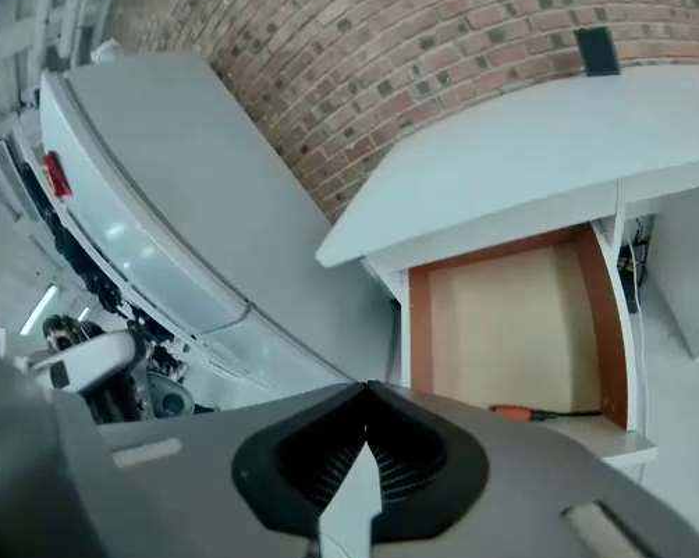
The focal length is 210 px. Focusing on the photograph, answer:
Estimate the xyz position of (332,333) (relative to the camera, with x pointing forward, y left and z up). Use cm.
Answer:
(71.7, 6.2, -18.8)

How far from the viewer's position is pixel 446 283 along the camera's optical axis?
0.391m

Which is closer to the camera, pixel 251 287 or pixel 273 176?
pixel 251 287

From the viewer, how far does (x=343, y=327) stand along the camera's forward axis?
2.527 ft

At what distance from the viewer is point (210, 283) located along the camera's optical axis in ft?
1.423

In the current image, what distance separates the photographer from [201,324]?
2.072ft

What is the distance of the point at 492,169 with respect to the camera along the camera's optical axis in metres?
0.179

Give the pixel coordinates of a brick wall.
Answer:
(411, 17)

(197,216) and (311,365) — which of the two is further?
(311,365)

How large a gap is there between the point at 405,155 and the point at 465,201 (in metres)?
0.328

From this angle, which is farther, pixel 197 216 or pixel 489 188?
pixel 197 216

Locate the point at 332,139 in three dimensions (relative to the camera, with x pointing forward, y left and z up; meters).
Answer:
(0.684, 0.070, 0.502)

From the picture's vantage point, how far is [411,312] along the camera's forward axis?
329 mm

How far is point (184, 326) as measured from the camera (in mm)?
756

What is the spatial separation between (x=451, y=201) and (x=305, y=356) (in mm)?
574

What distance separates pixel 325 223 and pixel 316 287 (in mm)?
287

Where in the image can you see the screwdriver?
[525,412]

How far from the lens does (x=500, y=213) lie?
0.178 metres

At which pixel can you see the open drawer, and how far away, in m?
[515,323], 0.284 m

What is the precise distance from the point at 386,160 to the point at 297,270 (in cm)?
41.8
